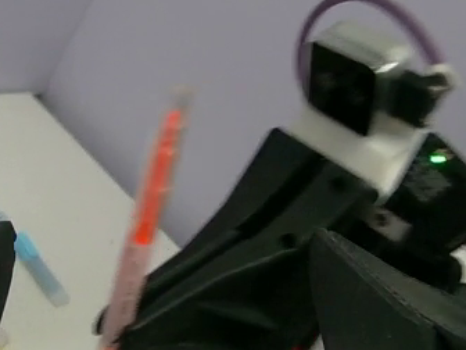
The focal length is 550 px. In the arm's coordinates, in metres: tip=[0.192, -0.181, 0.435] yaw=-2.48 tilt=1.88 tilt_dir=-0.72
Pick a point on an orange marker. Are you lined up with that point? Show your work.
Orange marker: pixel (154, 192)
Going straight down, the gripper lands: below the image
Offset right in the image ≈ -0.002 m
Offset up in the image ≈ 0.023 m
Image right, in the arm's axes = (cos(yaw), sin(yaw)) = (cos(-2.48), sin(-2.48)) = (-0.789, -0.614)
Image up, in the arm's axes = (-sin(yaw), cos(yaw)) = (0.614, -0.789)
Move = offset right · image right + offset up · image up = -0.002 · (-0.789, -0.614) + 0.023 · (0.614, -0.789) = (0.016, -0.017) m
Goal = tip + move = (0.192, -0.181) + (0.016, -0.017) = (0.208, -0.198) m
Distance to move = √(0.016² + (-0.017)²) = 0.023 m
Lined up (within 0.02 m)? 0.023 ≥ 0.02, so no
